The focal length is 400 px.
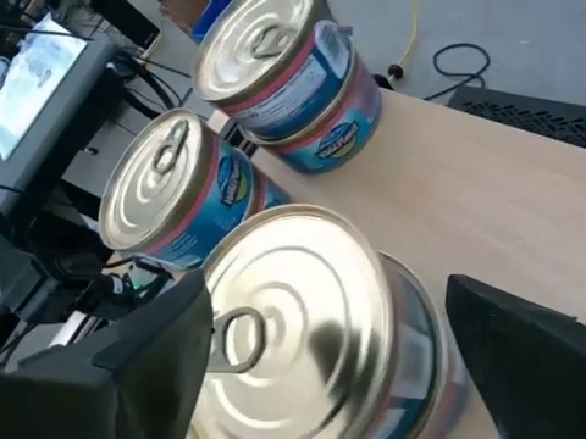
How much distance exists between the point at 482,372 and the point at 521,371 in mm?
14

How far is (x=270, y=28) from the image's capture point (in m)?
0.20

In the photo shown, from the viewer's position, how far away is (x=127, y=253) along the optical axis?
0.20 meters

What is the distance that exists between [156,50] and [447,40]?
8.081 feet

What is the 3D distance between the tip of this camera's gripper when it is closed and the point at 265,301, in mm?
26

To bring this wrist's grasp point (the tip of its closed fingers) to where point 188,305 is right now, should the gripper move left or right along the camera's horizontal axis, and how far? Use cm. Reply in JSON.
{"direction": "left", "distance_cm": 3.3}

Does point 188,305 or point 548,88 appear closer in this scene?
point 188,305

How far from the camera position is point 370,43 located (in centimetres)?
188.4

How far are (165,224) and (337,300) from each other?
4.46 inches

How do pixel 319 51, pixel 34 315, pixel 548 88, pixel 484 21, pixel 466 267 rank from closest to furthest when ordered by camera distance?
pixel 466 267
pixel 319 51
pixel 34 315
pixel 548 88
pixel 484 21

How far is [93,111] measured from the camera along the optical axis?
0.77 m

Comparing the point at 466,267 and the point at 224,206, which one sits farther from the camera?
the point at 224,206

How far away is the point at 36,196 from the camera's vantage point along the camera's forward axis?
76.2 centimetres

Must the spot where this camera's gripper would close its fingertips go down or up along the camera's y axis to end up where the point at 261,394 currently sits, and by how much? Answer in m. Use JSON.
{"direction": "down", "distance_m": 0.032}

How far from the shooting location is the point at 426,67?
161.2 cm

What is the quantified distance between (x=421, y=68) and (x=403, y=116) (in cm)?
157.8

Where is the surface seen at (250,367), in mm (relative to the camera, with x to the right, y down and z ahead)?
(-13, 45, 118)

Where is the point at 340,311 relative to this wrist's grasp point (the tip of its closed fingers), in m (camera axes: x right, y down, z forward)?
(0.002, 0.007, 0.001)

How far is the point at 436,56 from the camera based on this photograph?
1.61m

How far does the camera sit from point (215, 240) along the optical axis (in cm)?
21.2

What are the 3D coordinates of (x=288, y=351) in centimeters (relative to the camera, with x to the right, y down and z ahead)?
(-0.1, 3.8, 11.3)

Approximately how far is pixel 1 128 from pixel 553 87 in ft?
5.11

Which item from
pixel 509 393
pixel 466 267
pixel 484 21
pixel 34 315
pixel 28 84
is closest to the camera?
pixel 509 393

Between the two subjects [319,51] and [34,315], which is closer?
[319,51]

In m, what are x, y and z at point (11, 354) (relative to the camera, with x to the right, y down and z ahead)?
(-0.448, 0.215, 0.618)

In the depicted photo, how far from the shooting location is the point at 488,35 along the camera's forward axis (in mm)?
1475

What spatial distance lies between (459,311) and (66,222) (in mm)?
869
